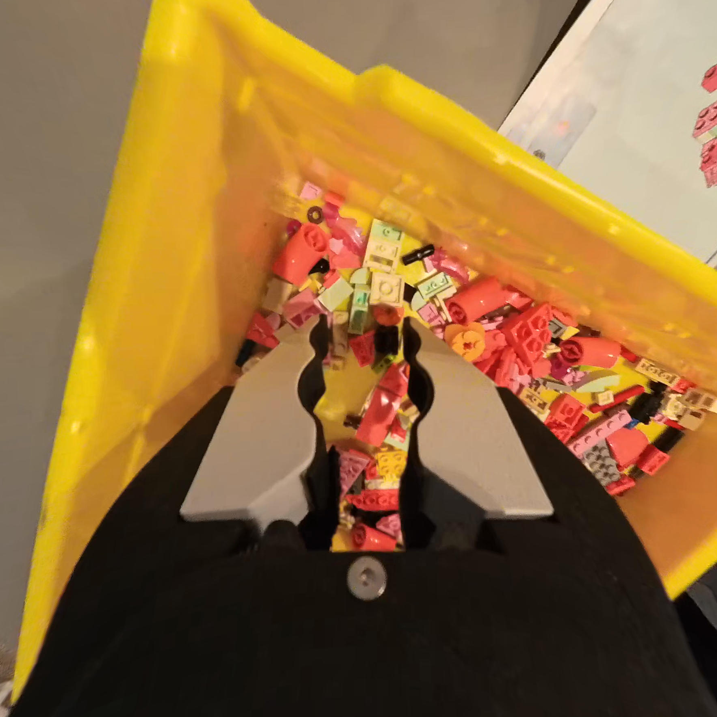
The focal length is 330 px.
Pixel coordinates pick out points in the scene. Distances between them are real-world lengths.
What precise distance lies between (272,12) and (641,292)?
0.543 ft

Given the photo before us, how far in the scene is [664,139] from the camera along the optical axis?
0.460ft

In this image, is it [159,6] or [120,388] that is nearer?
[159,6]

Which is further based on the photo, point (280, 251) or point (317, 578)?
point (280, 251)

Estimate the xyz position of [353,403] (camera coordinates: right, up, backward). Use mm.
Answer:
(-2, -25, -186)

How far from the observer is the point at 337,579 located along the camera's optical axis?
5.0 centimetres

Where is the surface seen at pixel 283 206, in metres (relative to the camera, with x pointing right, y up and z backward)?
(-0.030, 0.060, -0.130)

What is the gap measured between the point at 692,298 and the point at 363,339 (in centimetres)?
12.2

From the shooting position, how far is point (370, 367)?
178 millimetres

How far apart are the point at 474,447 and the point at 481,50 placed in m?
0.160

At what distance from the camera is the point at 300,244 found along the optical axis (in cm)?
14.2

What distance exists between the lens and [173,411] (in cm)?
12.1

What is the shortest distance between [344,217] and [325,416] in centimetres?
10.5

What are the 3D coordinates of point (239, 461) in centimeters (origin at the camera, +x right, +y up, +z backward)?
(-2.6, -2.3, -7.4)

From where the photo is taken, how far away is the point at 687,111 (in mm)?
134

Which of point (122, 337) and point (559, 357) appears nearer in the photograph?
point (122, 337)

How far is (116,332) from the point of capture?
0.072 m

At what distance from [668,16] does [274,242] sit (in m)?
0.175

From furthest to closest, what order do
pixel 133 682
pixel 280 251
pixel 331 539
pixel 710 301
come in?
1. pixel 331 539
2. pixel 280 251
3. pixel 710 301
4. pixel 133 682

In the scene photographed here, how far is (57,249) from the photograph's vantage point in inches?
6.25

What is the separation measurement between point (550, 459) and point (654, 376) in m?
0.161

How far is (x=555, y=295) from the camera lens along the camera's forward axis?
13.4 centimetres

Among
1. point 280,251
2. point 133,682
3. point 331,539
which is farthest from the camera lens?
point 331,539
